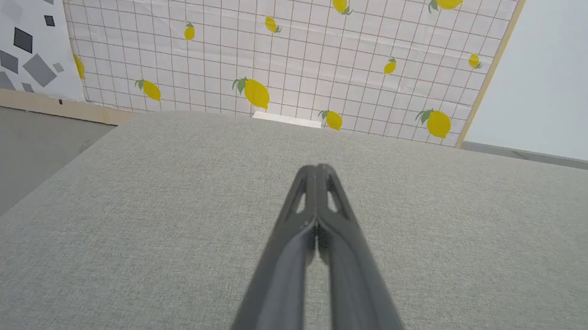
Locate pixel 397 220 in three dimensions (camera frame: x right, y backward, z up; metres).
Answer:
(0.103, -0.300, -0.055)

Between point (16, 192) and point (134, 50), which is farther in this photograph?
point (134, 50)

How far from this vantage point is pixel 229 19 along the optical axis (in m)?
0.85

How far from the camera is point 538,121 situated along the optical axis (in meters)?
1.10

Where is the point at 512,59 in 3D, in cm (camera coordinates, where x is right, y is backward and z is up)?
(74.7, -98.6, 36.4)

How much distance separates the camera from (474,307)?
0.23 m

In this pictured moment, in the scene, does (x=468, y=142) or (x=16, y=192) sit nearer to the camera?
(x=16, y=192)

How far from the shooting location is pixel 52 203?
0.943 feet

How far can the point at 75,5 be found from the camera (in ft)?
2.83

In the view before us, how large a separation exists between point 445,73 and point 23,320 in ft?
3.27

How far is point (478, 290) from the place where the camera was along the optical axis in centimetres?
24.1

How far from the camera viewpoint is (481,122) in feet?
3.66

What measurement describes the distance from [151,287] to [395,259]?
0.19 meters

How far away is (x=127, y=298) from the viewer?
0.21 meters

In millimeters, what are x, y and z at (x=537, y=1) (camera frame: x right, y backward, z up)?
(764, -882, 514)

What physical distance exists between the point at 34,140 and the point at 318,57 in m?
0.95

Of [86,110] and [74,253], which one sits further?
[86,110]

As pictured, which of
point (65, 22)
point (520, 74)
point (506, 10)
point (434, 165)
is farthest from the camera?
point (520, 74)

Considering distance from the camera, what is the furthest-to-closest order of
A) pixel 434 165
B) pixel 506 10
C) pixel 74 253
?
pixel 506 10 → pixel 434 165 → pixel 74 253

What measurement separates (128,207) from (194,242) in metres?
0.08

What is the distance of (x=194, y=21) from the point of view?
2.825ft

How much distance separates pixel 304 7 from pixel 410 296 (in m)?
0.80

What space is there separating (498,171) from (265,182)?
1.079ft
